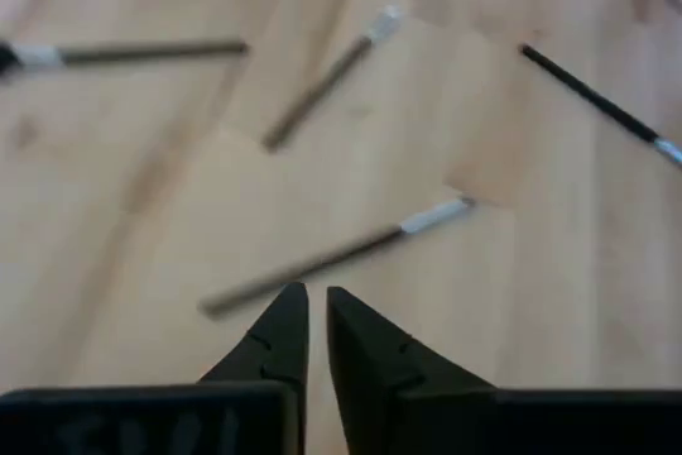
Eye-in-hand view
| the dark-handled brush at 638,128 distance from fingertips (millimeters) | 285 |
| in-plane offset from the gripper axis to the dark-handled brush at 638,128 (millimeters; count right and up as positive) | (222, 28) |
